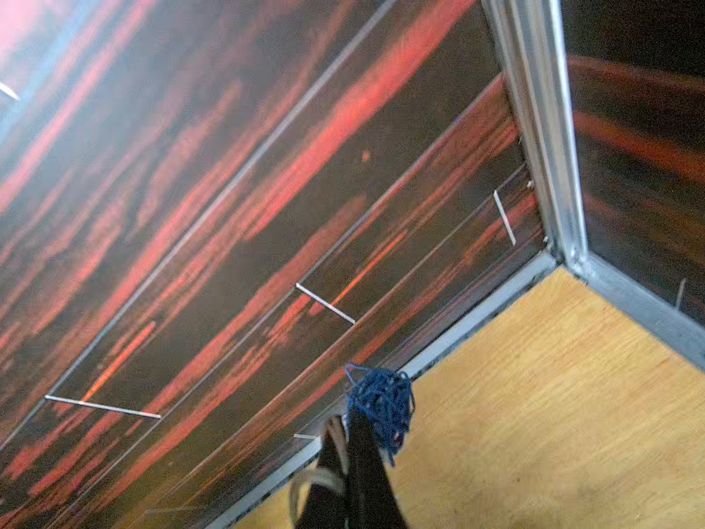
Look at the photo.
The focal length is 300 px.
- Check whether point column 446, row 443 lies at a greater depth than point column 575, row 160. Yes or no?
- yes
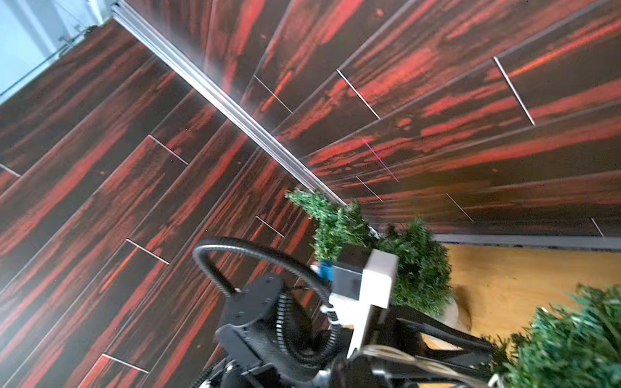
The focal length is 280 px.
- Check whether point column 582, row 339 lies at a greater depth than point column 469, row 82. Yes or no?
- no
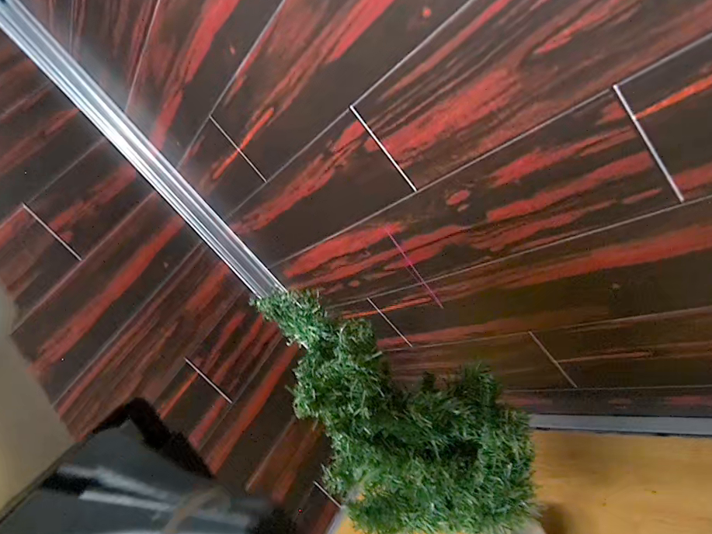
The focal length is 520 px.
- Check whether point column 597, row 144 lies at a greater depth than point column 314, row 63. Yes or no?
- no
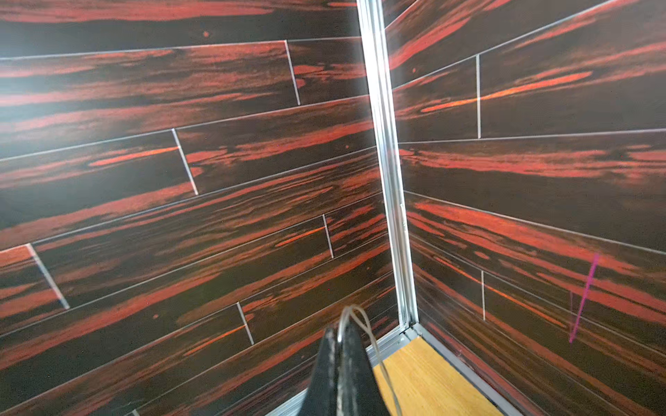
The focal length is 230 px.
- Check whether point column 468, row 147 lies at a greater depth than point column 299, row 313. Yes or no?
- no
